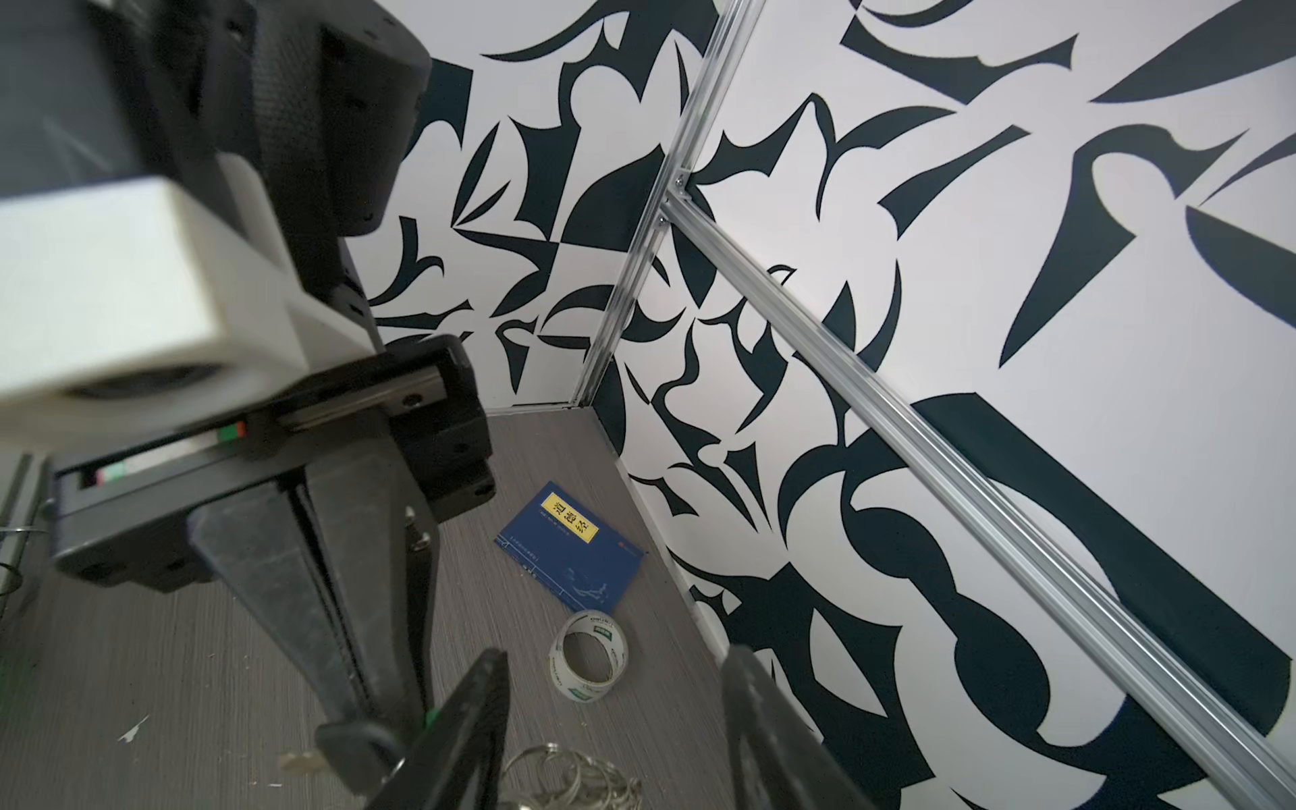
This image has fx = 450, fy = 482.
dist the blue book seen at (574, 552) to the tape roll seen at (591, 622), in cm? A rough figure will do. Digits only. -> 10
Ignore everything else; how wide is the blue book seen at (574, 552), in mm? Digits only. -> 124
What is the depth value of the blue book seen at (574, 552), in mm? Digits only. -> 663
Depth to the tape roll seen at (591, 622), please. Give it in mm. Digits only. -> 585
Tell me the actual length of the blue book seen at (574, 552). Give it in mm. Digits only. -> 187
